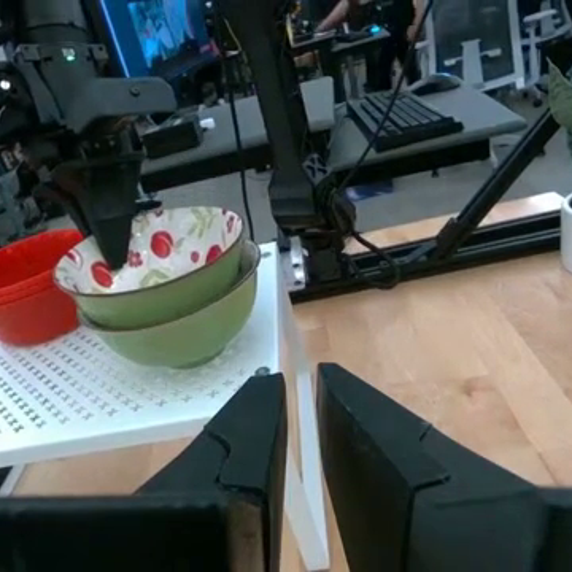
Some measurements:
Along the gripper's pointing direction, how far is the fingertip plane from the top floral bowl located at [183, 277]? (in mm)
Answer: 161 millimeters in the pointing direction.
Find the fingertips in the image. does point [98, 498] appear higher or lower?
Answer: Point [98, 498] is lower in the image.
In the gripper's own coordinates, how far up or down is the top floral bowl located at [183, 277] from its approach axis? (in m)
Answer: The gripper's vertical error to the top floral bowl located at [183, 277], expressed in its own frame, is 0.03 meters down.
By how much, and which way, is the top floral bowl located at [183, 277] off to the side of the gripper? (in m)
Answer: Roughly 0.04 meters to the left for the top floral bowl located at [183, 277].
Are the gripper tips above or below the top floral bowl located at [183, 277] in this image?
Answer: The gripper tips appear below the top floral bowl located at [183, 277] in the image.
